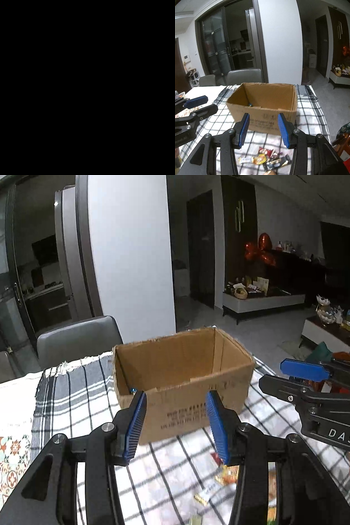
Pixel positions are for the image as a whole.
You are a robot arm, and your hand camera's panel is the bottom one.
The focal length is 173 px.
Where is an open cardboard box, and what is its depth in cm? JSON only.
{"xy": [178, 368], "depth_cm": 41.3}
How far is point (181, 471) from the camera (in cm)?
26.0
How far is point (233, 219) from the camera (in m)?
1.816
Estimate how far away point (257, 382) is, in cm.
43.3
